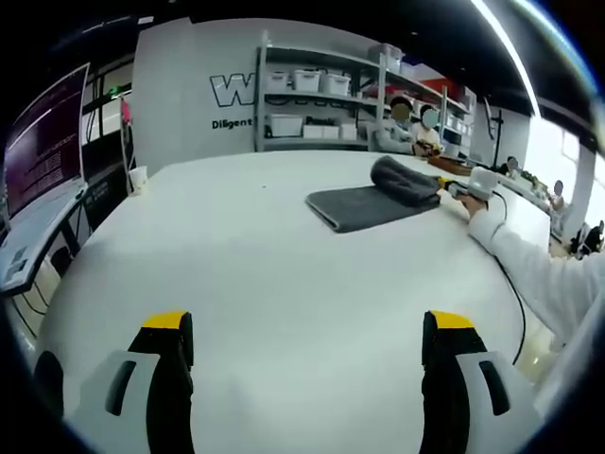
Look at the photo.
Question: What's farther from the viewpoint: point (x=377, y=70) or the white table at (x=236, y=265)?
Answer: Point (x=377, y=70).

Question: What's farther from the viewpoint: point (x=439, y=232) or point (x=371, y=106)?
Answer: Point (x=371, y=106).

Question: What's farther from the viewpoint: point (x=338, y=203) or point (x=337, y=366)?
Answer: Point (x=338, y=203).

